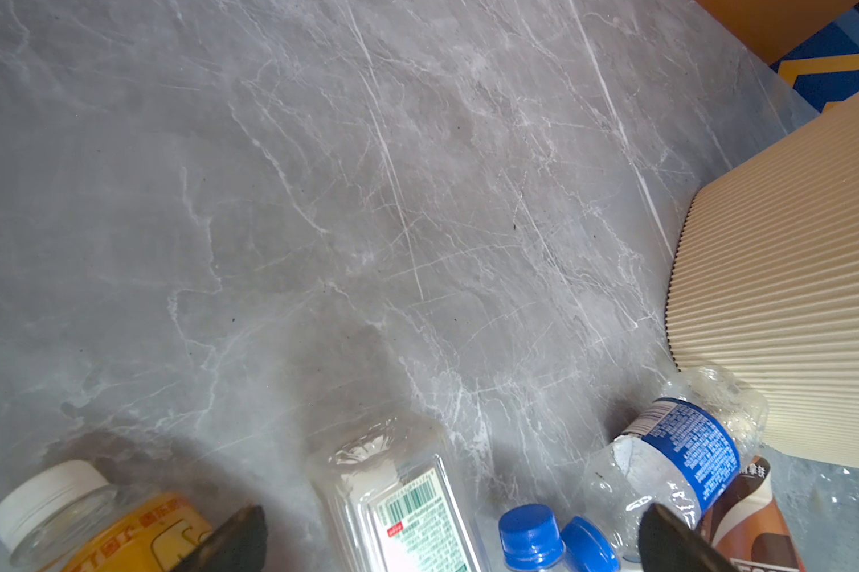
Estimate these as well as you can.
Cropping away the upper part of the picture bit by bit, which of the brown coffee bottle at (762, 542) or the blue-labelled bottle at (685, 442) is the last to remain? the brown coffee bottle
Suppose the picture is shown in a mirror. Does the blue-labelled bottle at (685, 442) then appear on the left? yes
